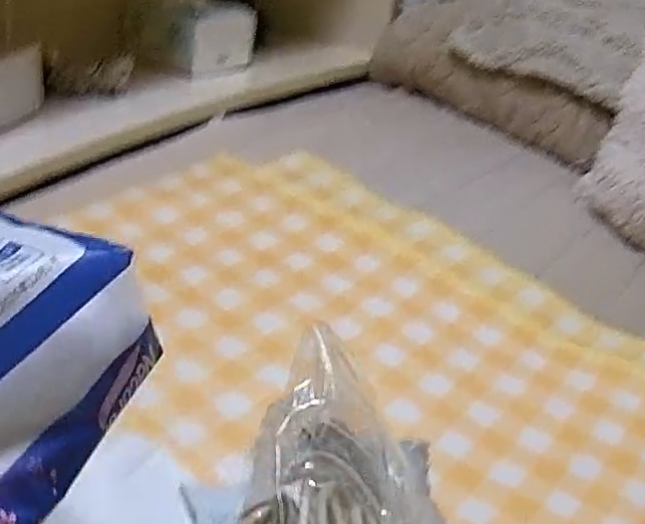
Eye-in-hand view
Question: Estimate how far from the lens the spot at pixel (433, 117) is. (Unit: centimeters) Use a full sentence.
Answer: In this image, the depth of the spot at pixel (433, 117) is roughly 94.0 centimeters.

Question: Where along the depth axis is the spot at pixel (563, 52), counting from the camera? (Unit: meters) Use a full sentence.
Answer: Seen from the camera, the spot at pixel (563, 52) lies at a depth of 0.853 meters.

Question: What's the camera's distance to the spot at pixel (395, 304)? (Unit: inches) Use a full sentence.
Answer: The range from the camera to the spot at pixel (395, 304) is 22.7 inches.

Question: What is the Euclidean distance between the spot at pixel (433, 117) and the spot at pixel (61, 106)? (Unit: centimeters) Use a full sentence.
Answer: The real-world distance between the spot at pixel (433, 117) and the spot at pixel (61, 106) is approximately 45.6 centimeters.

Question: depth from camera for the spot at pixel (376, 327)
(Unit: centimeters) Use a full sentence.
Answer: The camera sees the spot at pixel (376, 327) at a depth of 54.7 centimeters.

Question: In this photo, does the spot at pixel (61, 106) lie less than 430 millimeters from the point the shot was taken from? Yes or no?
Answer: no

